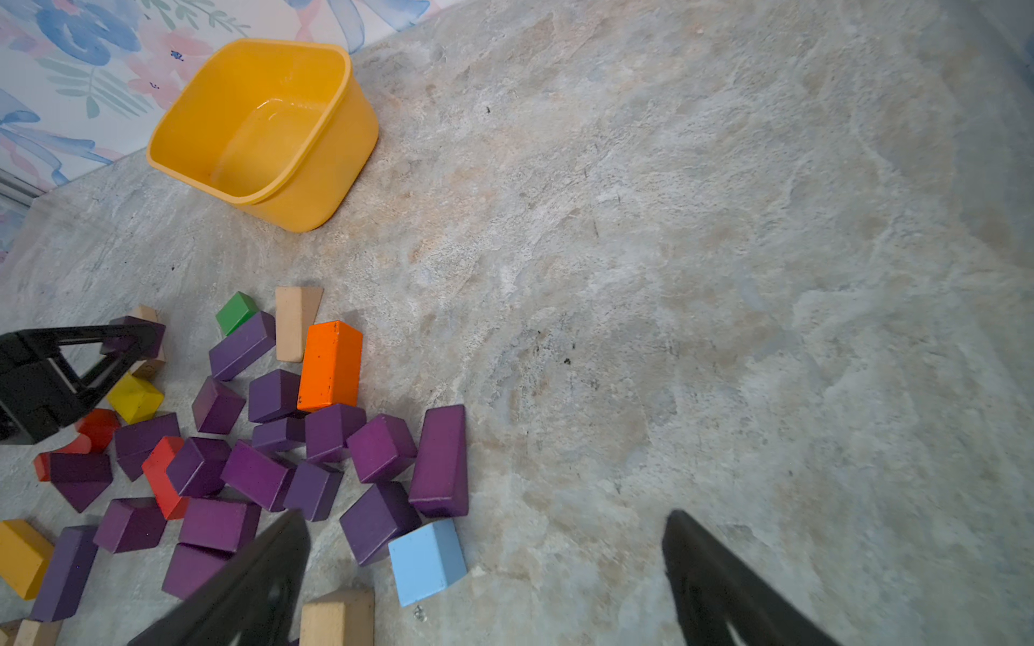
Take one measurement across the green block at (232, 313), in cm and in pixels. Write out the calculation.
Actual size ≈ 4.0 cm
Edges: (219, 324), (251, 298)
Apparent size = √((251 - 219)² + (324 - 298)²) = 41 px
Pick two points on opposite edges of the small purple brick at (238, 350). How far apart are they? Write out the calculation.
Actual size ≈ 7.3 cm
Edges: (211, 372), (275, 322)
Apparent size = √((275 - 211)² + (372 - 322)²) = 81 px
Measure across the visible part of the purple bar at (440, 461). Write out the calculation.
Actual size ≈ 3.5 cm
Edges: (416, 462), (466, 460)
Apparent size = √((466 - 416)² + (462 - 460)²) = 50 px
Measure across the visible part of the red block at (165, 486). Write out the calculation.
Actual size ≈ 7.0 cm
Edges: (162, 438), (168, 519)
Apparent size = √((168 - 162)² + (519 - 438)²) = 81 px
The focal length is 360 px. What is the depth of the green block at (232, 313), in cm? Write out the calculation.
Depth = focal length × actual size / apparent size = 360 × 4.0 / 41 = 35.1 cm
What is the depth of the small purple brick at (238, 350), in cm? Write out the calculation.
Depth = focal length × actual size / apparent size = 360 × 7.3 / 81 = 32.4 cm
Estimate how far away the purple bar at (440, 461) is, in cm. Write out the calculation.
Depth = focal length × actual size / apparent size = 360 × 3.5 / 50 = 25.2 cm
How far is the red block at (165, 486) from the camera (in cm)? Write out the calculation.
Depth = focal length × actual size / apparent size = 360 × 7.0 / 81 = 31.1 cm
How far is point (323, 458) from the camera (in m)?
0.276
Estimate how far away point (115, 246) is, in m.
0.518
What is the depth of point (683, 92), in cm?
31.3
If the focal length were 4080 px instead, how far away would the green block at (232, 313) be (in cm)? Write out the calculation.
Depth = focal length × actual size / apparent size = 4080 × 4.0 / 41 = 398.0 cm
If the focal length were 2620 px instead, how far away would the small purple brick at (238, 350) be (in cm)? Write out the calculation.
Depth = focal length × actual size / apparent size = 2620 × 7.3 / 81 = 236.1 cm
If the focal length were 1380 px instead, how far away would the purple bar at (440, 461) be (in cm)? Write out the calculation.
Depth = focal length × actual size / apparent size = 1380 × 3.5 / 50 = 96.6 cm
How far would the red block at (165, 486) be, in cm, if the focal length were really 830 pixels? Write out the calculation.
Depth = focal length × actual size / apparent size = 830 × 7.0 / 81 = 71.7 cm
